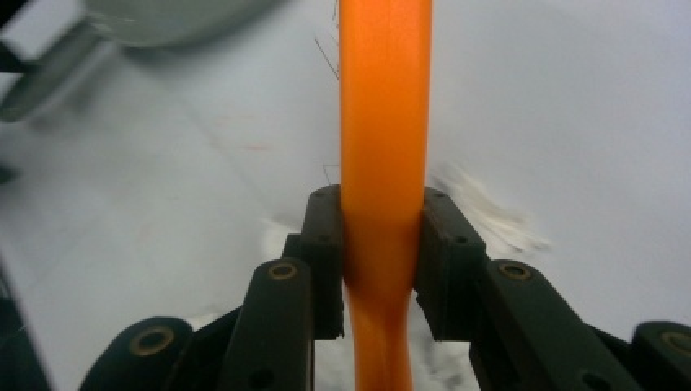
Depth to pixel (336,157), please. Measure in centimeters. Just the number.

22

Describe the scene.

A black gripper with two jaws is holding a smooth orange bar over a white surface. Some whitish, wispy debris and a few thin dark strands lie on the surface. A blurry grey object is partly visible at the upper left.

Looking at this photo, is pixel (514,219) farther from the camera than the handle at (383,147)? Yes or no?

Yes.

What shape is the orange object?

Long and straight, narrower near the bottom

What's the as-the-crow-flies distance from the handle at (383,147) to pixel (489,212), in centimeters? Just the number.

12

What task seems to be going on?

Possibly sweeping up debris

